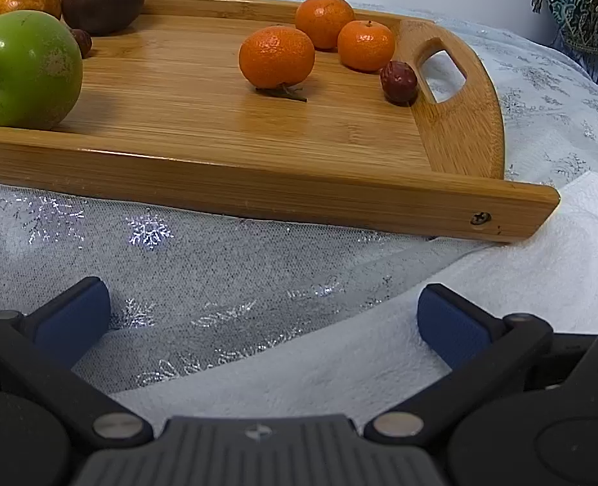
In three-dimensional space, how far apart are the spot at pixel (161,149) and the spot at pixel (425,169)? A rough figure will do. Write numbers in words. Eleven centimetres.
what depth is the spot at pixel (161,149) at
A rough figure will do. Write numbers in words. Sixteen centimetres.
Next: the spot at pixel (378,141) or the spot at pixel (138,272), which is closer to the camera? The spot at pixel (138,272).
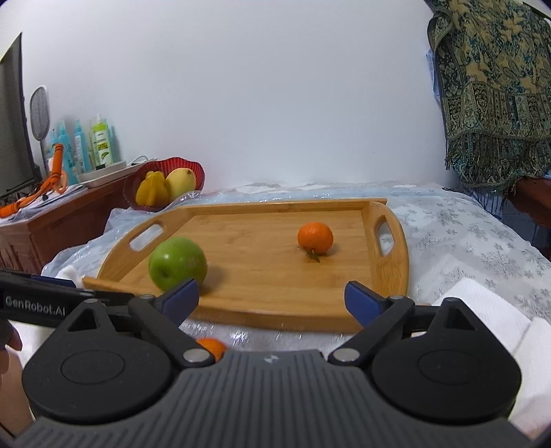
In three-dimensional space, how far apart are the spot at pixel (260,47) and the spot at pixel (251,137)? A rough figure will do. Write numbers in words. Twenty-nine centimetres.
what depth is the spot at pixel (461,210) at
A rough figure will do. Write numbers in words. Thirty-nine centimetres.
Next: the spot at pixel (135,410) or the spot at pixel (292,146), which is closer to the camera? The spot at pixel (135,410).
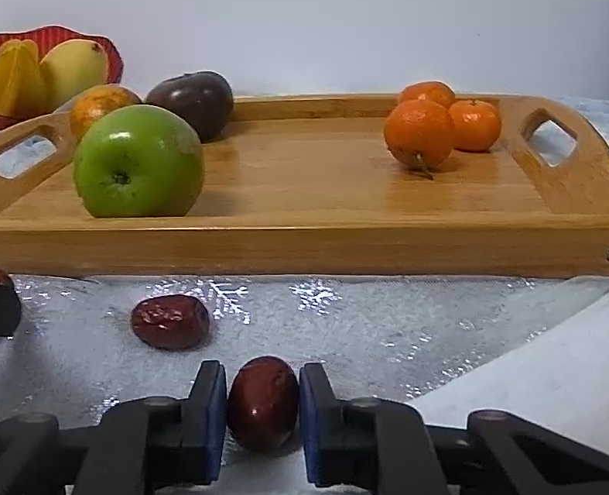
In three-dimensional space, how far apart are the spot at pixel (107,110) and the spot at pixel (514,173)? A rough figure will do. Write numbers in words. Twenty-six centimetres.
what depth is the spot at pixel (107,110) at
A rough figure will do. Write numbers in words. Thirty-six centimetres.
Next: the spot at pixel (206,86) or the spot at pixel (143,432), which is closer to the camera? The spot at pixel (143,432).
